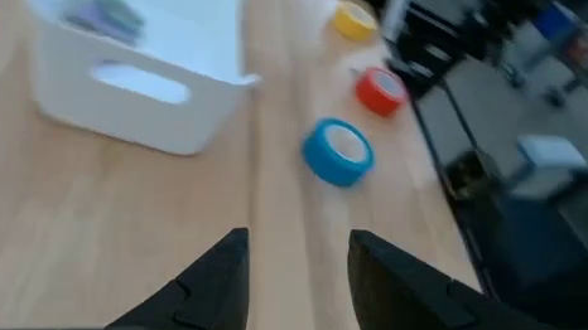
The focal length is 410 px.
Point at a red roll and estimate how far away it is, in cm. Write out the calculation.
Pixel: (379, 85)
Edge pixels: (363, 73), (398, 107)
Apparent span = √((398 - 363)² + (107 - 73)²) = 49 px
Actual span ≈ 5.7 cm
Depth = focal length · actual span / apparent span = 410 · 5.7 / 49 = 47.7 cm
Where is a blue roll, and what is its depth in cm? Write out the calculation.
Pixel: (337, 149)
Edge pixels: (314, 130), (361, 176)
Apparent span = √((361 - 314)² + (176 - 130)²) = 66 px
Actual span ≈ 5.7 cm
Depth = focal length · actual span / apparent span = 410 · 5.7 / 66 = 35.4 cm
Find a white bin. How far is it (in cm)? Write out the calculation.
Pixel: (152, 92)
Edge pixels: (33, 47), (242, 47)
Apparent span = 242 - 33 = 209 px
Actual span ≈ 14.6 cm
Depth = focal length · actual span / apparent span = 410 · 14.6 / 209 = 28.6 cm
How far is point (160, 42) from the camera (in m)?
0.373
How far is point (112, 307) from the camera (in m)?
0.217
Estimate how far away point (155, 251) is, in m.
0.249
